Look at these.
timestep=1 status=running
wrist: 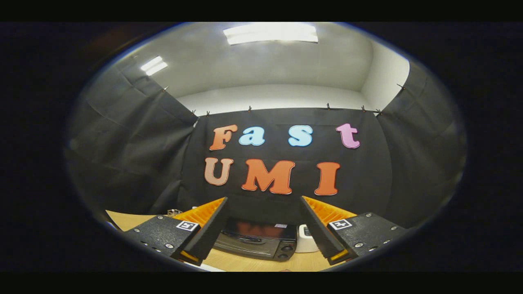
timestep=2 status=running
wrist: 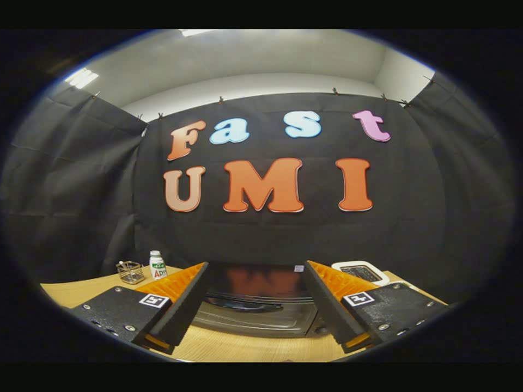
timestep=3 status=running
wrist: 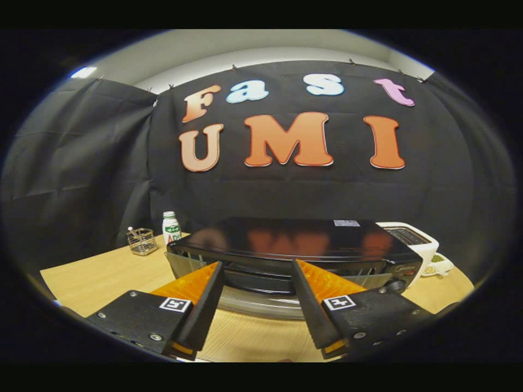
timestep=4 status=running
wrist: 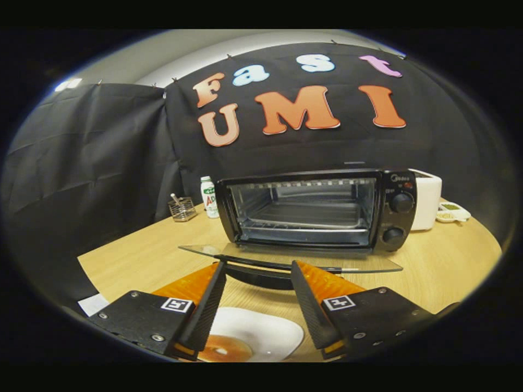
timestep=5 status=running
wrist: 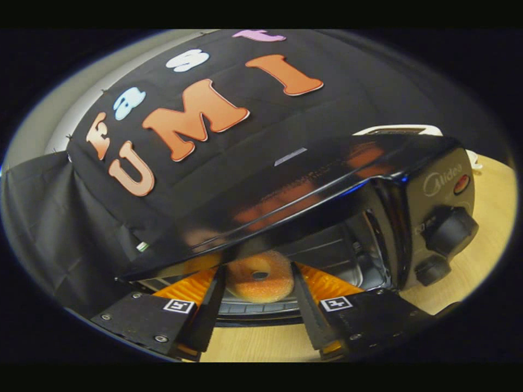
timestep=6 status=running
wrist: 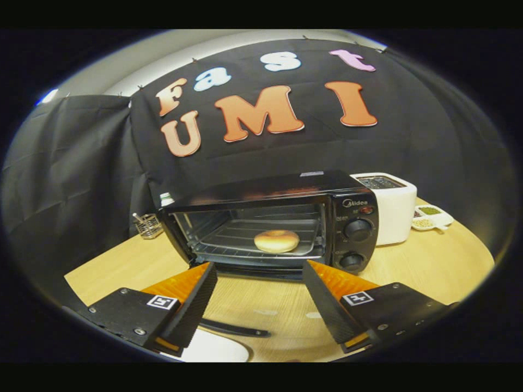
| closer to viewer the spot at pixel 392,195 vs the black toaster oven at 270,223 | The spot at pixel 392,195 |
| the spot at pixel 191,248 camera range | 35cm |
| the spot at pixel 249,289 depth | 28cm |
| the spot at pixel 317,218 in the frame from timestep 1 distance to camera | 9cm |
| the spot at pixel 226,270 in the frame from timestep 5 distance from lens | 13cm |
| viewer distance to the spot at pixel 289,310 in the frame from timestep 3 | 22cm |
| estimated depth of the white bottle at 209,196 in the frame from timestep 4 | 72cm |
